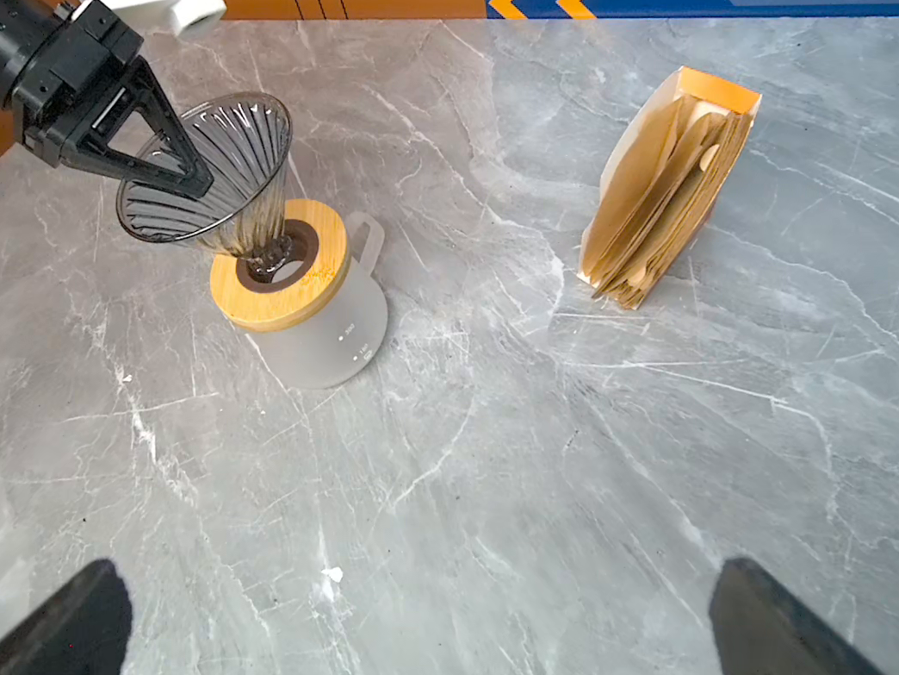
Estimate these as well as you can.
Prompt: Does the right side of the frame lie nearer to the orange strip at column 716, row 91 than the left side does?
Response: yes

Prompt: If something were placed exactly halfway between the translucent white jug at column 327, row 346 and the orange strip at column 716, row 91, would it appear to the right of the translucent white jug at column 327, row 346?
Response: yes

Prompt: Suppose a check flags an error unless the translucent white jug at column 327, row 346 sits left of the gripper from the camera's view. Would the check pass?
Response: yes

